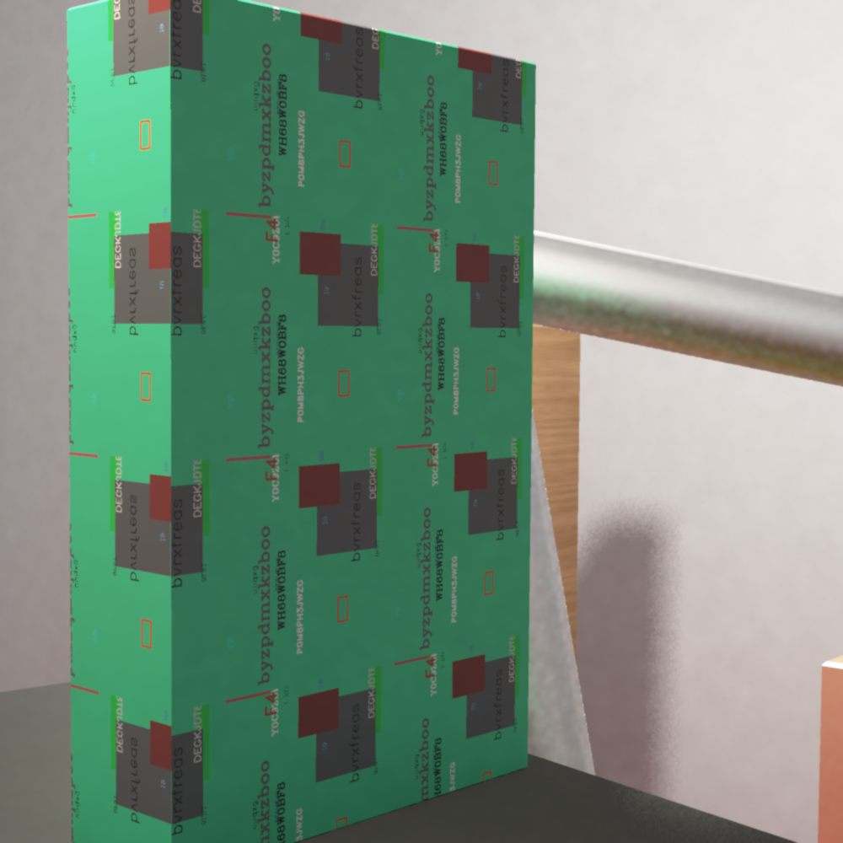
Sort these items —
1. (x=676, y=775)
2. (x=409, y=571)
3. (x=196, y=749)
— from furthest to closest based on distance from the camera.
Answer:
(x=676, y=775), (x=409, y=571), (x=196, y=749)

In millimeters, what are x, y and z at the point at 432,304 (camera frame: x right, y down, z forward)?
(4, -45, 584)

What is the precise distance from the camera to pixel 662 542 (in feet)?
10.628

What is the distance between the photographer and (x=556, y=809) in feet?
1.920

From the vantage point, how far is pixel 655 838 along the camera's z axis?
553mm

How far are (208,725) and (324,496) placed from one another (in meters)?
0.091

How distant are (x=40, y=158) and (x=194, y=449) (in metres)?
4.124

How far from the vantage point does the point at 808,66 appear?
9.842ft

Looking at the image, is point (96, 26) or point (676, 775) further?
point (676, 775)

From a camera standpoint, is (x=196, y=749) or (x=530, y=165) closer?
(x=196, y=749)

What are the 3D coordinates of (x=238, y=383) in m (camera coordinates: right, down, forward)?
(-0.062, -0.013, 0.514)

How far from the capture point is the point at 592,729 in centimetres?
336.4

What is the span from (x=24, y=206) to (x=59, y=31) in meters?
0.516

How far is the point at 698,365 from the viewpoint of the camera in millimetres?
3171

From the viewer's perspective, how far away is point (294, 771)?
541mm

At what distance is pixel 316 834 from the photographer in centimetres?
55.1

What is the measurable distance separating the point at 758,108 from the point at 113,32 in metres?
2.725

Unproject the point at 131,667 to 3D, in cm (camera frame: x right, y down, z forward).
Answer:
(-9.9, 8.3, 51.4)

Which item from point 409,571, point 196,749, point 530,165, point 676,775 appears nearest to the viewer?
point 196,749

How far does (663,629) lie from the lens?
324.7 cm

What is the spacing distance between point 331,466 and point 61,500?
4010 millimetres

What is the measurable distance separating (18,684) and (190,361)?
4315 mm

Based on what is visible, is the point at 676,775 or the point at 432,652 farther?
the point at 676,775
